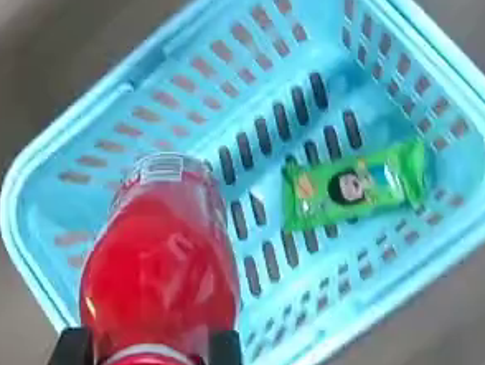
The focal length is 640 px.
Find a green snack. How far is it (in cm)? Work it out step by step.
Location: (327, 194)
Edge pixels: (284, 199), (425, 172)
Apparent size = √((425 − 284)² + (199 − 172)²) = 144 px
Real size ≈ 11.9 cm
Depth = focal length × real size / apparent size = 640 × 11.9 / 144 = 52.9 cm
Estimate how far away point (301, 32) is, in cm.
54.5
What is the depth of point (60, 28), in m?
0.673
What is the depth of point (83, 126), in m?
0.455
